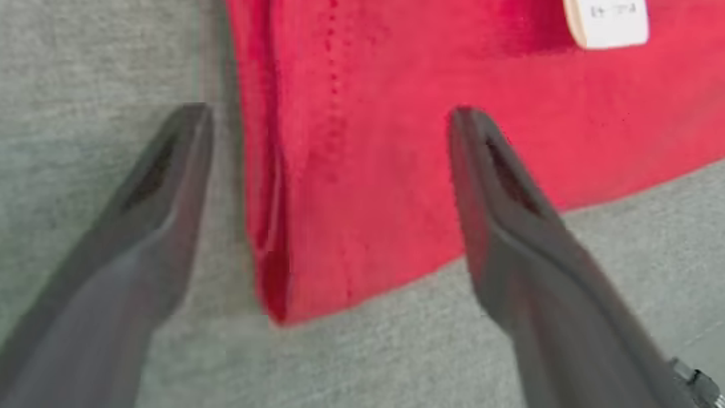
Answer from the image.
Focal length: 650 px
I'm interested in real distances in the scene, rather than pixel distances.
[INFO] distance between pixel x=604, y=235 and pixel x=263, y=124: 0.104 metres
[INFO] est. distance pixel x=590, y=84 to pixel x=507, y=206: 0.077 metres
[INFO] distance to pixel x=604, y=235 minus distance to pixel x=263, y=124: 0.065 metres
